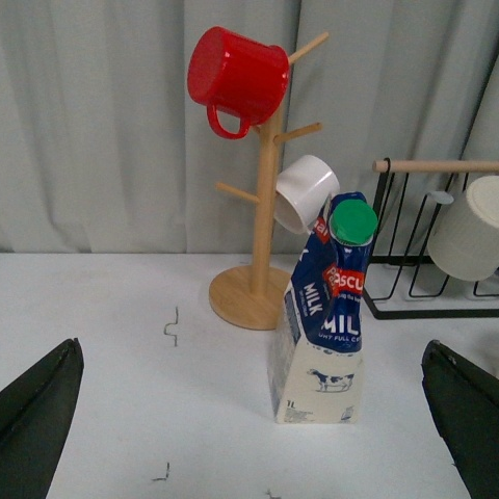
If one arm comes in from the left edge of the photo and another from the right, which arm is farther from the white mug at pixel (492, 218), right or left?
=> Left
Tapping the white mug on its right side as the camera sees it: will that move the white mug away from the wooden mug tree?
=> No
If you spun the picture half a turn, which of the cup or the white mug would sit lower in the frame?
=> The cup
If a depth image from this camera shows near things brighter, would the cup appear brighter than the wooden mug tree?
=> Yes
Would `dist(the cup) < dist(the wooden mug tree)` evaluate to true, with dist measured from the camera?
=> Yes
